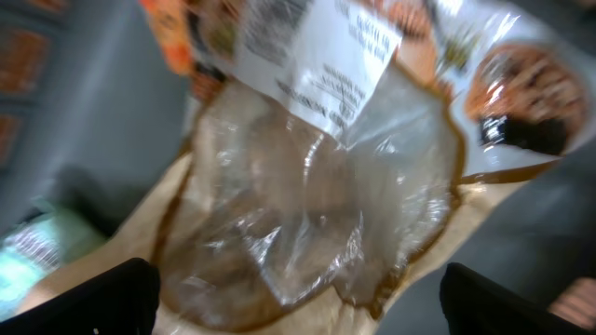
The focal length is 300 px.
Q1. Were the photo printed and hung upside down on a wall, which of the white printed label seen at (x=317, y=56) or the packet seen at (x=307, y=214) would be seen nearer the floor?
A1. the white printed label

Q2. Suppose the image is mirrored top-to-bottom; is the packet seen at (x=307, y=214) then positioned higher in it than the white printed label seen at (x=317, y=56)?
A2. yes

